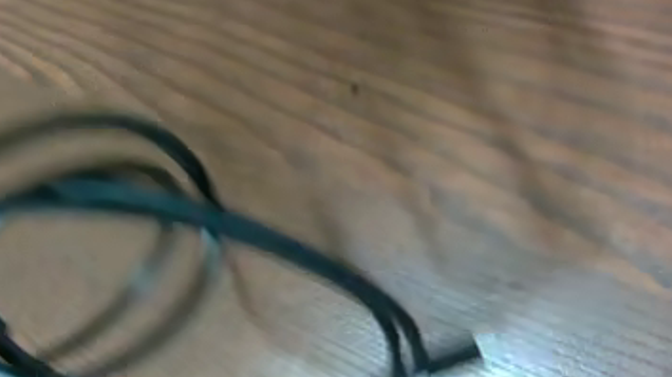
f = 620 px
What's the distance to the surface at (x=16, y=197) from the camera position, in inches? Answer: The camera is 16.8 inches from the surface at (x=16, y=197).
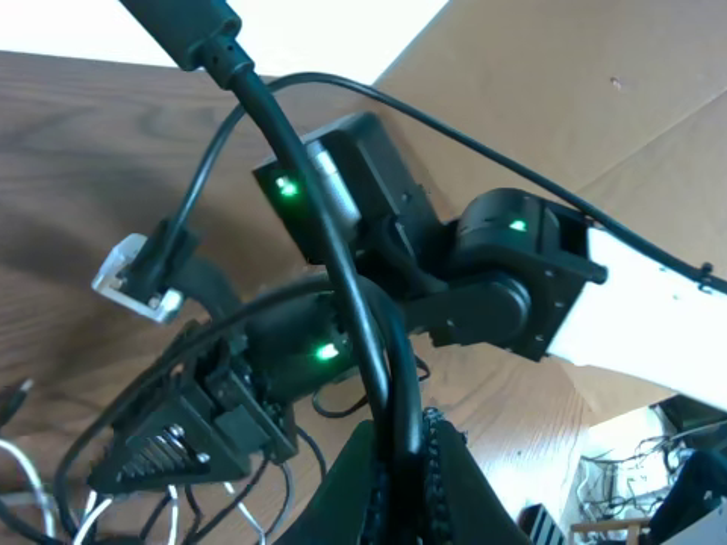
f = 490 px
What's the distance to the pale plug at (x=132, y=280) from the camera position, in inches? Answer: The camera is 9.5 inches from the pale plug at (x=132, y=280).
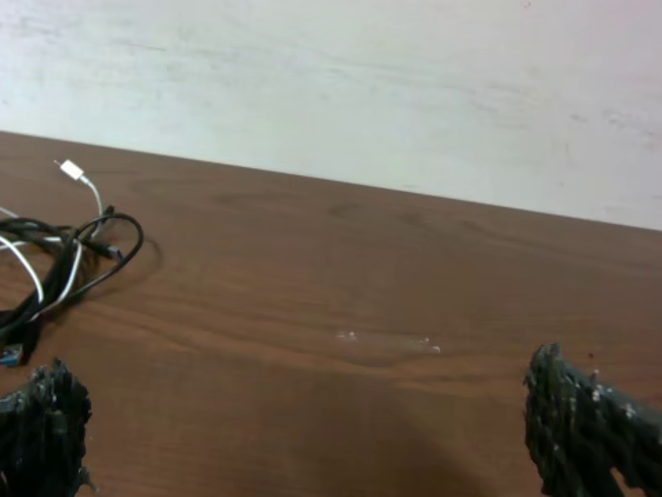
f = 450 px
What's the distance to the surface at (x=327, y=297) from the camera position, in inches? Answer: The camera is 15.7 inches from the surface at (x=327, y=297).
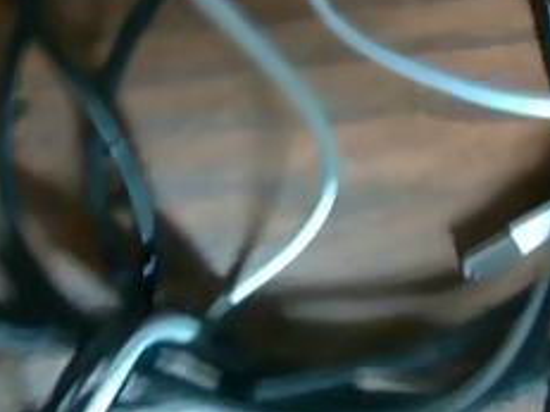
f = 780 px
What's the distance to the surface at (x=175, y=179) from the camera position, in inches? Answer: The camera is 6.8 inches from the surface at (x=175, y=179).
